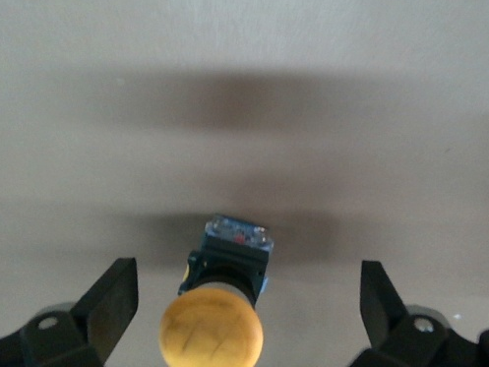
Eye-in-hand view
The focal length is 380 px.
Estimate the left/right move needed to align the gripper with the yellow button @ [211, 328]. 1.4 cm left.
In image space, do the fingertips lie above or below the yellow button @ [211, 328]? Above.
